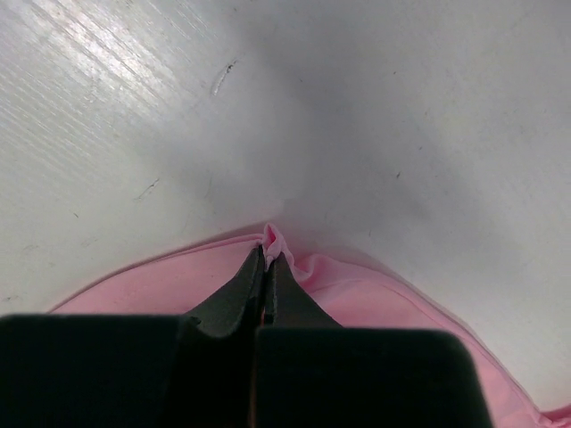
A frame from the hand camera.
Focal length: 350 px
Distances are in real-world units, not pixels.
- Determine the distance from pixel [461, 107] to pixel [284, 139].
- 6.8 cm
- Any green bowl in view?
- no
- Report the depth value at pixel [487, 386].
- 26.8 cm
